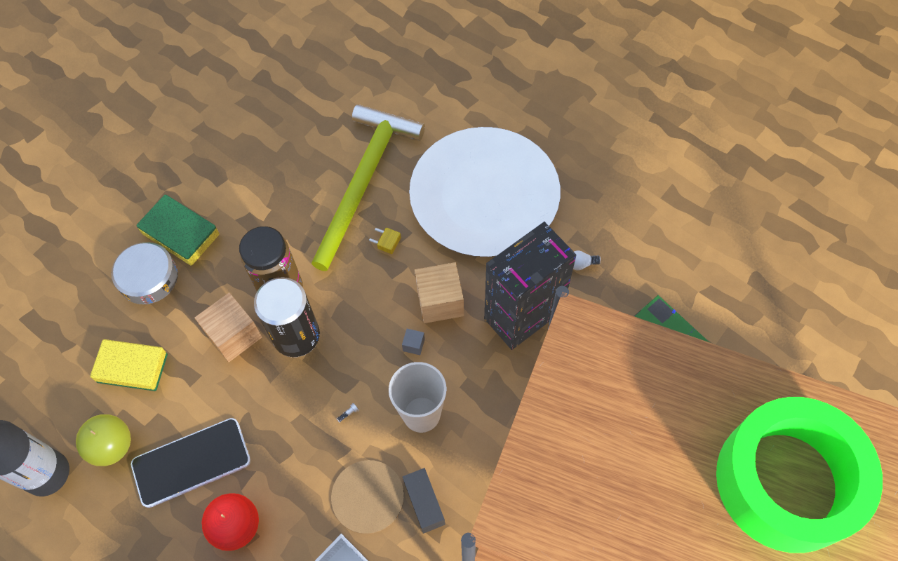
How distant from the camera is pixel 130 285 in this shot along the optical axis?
1.221 meters

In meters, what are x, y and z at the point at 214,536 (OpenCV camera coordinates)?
(-0.280, 0.305, 1.053)

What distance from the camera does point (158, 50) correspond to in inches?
56.88

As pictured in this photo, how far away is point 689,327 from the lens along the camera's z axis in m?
1.193

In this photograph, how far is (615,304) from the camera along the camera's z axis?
1.232 m

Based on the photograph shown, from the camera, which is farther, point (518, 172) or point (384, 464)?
point (518, 172)

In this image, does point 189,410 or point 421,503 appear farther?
point 189,410

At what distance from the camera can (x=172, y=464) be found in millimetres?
1139

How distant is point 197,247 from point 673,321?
67.3cm

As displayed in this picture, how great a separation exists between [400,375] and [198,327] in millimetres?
322

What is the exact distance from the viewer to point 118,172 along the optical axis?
134.3 cm

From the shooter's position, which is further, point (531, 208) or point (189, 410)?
point (531, 208)

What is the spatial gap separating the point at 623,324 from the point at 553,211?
1.749 feet

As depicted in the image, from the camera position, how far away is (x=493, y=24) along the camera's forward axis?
145.3 centimetres

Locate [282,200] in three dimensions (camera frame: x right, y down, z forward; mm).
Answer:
(-248, -120, 1316)

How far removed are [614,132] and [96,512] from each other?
35.65 inches

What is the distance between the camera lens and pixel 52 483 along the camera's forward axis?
1.114 meters

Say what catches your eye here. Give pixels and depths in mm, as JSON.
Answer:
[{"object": "box", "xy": [526, 284], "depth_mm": 1056}, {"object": "cup", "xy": [418, 395], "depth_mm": 1167}]
